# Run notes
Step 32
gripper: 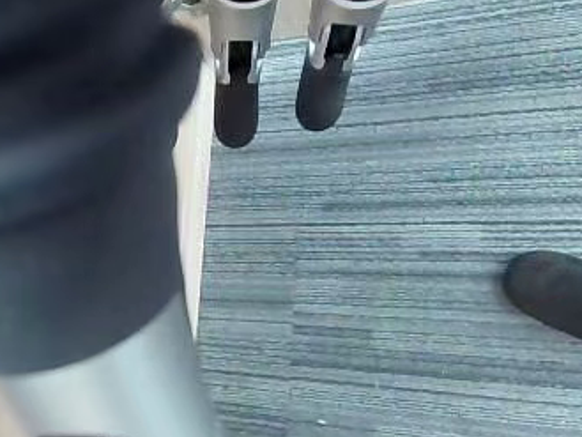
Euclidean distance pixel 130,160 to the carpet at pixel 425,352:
575 millimetres
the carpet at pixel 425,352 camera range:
596 millimetres
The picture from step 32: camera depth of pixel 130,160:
63 millimetres
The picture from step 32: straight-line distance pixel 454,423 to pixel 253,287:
253 millimetres
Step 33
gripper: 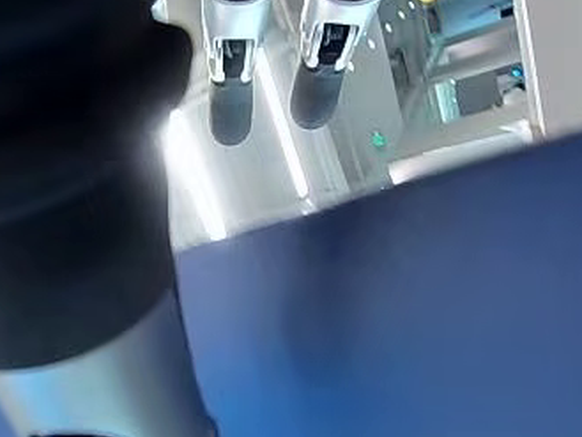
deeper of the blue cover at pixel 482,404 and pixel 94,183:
the blue cover at pixel 482,404
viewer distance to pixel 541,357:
108 millimetres
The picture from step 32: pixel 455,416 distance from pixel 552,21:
421 millimetres
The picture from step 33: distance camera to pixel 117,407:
74 millimetres
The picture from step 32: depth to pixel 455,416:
576 millimetres
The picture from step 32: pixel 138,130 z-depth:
61 millimetres
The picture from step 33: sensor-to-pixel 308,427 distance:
129 millimetres
